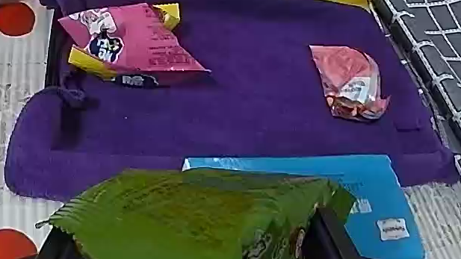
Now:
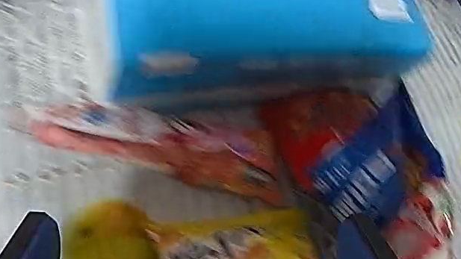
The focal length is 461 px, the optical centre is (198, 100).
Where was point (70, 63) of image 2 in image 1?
out of view
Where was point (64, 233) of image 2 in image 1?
out of view
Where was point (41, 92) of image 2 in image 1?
out of view
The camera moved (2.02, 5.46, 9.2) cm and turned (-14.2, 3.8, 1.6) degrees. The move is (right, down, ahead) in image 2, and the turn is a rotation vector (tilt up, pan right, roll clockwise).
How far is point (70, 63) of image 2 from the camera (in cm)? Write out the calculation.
In image 1: out of view, so can't triangulate
Depth: about 20.8 cm
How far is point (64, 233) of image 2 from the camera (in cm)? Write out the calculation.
In image 1: out of view, so can't triangulate
Depth: about 17.2 cm
